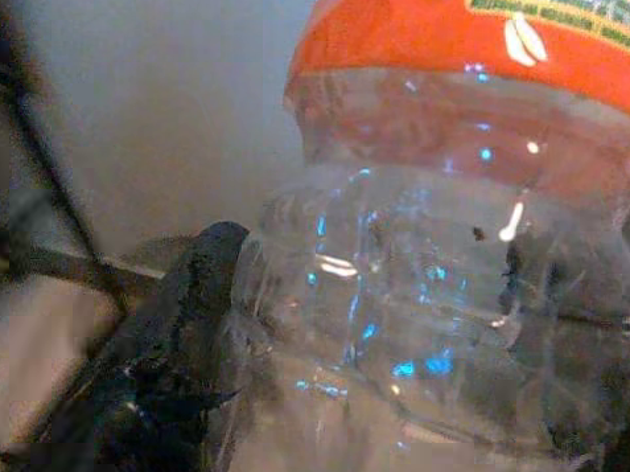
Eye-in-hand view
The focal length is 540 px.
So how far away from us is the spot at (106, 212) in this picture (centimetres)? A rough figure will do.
The depth is 85 cm.
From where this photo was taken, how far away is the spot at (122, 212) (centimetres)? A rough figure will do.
84 cm from the camera.
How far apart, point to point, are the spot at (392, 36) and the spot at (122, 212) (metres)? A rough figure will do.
0.83 m or so.
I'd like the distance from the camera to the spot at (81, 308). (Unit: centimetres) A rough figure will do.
91 cm or so.
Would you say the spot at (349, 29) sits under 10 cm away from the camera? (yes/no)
Yes.
